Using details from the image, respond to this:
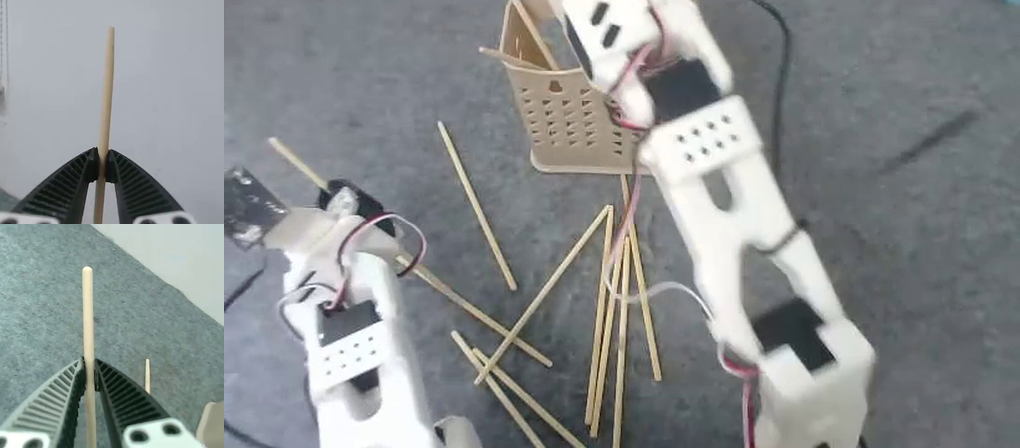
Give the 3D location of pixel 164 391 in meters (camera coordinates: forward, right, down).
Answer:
(0.253, 0.063, 0.067)

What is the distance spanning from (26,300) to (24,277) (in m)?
0.04

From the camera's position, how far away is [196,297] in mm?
404

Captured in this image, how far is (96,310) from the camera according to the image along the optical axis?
29.3 centimetres

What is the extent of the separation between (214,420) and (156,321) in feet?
0.51

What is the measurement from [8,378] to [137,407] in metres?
0.15

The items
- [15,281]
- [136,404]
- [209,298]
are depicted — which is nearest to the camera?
[136,404]

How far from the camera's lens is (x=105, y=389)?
101 millimetres

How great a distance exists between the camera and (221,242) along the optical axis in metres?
0.34

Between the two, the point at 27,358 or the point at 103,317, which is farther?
the point at 103,317

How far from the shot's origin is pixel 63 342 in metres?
0.24

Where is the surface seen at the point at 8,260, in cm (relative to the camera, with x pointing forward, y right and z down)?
(28.6, -13.9, -10.1)

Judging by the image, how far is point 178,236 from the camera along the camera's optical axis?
36.9 centimetres

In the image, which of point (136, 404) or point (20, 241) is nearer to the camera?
point (136, 404)

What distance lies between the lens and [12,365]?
205mm

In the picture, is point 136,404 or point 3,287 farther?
point 3,287

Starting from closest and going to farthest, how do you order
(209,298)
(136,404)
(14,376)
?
(136,404), (14,376), (209,298)

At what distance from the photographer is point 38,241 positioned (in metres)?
0.33

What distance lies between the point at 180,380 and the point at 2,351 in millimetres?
213

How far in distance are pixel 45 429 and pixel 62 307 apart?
211mm

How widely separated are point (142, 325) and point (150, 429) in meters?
0.24

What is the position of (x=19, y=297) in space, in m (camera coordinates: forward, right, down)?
(0.257, -0.112, -0.047)

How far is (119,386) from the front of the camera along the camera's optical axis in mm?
101
